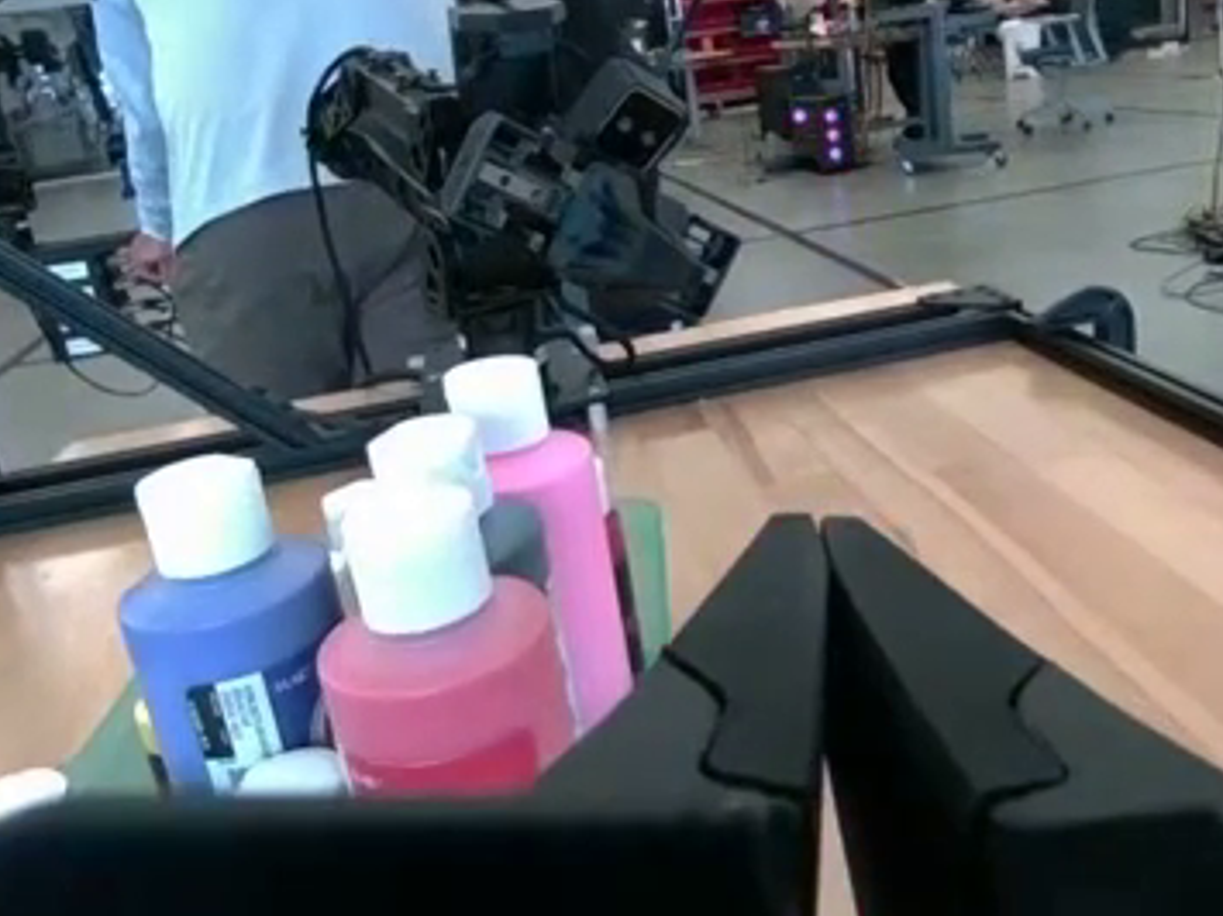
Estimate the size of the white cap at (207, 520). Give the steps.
Physical size ≈ 2.8 cm
Edges: (190, 458), (221, 571)
Apparent size = sqrt((221 - 190)^2 + (571 - 458)^2) = 117 px
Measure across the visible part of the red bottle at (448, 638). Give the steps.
Physical size ≈ 4.6 cm
Edges: (329, 638), (556, 638)
Apparent size = 556 - 329 = 227 px
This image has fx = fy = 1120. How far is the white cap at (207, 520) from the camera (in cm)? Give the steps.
Distance = focal length * physical size / apparent size = 1120 * 2.8 / 117 = 26.8 cm
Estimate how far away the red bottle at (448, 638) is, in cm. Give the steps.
Distance = focal length * physical size / apparent size = 1120 * 4.6 / 227 = 22.7 cm
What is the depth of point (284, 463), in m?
0.729
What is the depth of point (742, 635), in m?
0.079
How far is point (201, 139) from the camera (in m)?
1.399
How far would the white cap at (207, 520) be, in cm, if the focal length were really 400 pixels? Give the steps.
Distance = focal length * physical size / apparent size = 400 * 2.8 / 117 = 9.6 cm
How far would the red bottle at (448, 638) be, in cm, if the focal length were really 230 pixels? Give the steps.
Distance = focal length * physical size / apparent size = 230 * 4.6 / 227 = 4.7 cm
